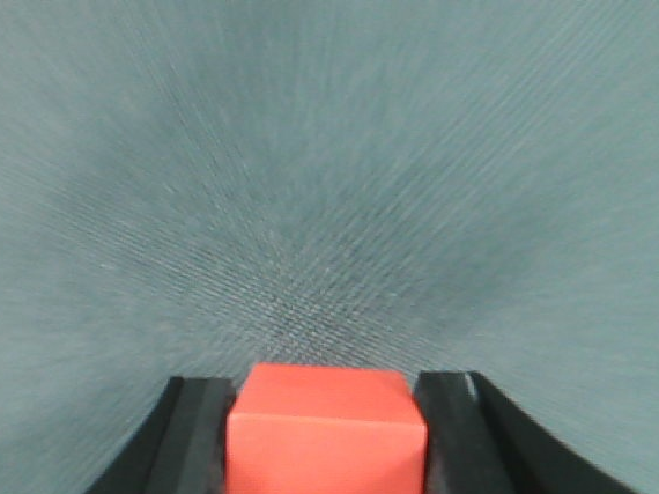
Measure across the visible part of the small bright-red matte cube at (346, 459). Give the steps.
True size ≈ 3.3 cm
Edge pixels: (227, 459), (423, 459)
Apparent size = 423 - 227 = 196 px
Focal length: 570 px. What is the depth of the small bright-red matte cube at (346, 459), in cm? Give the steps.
Depth = focal length · true size / apparent size = 570 · 3.3 / 196 = 9.6 cm
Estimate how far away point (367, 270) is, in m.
0.16
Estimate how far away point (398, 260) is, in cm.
16.5
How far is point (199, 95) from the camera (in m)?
0.16
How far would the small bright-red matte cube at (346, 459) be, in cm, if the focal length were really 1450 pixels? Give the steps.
Depth = focal length · true size / apparent size = 1450 · 3.3 / 196 = 24.4 cm
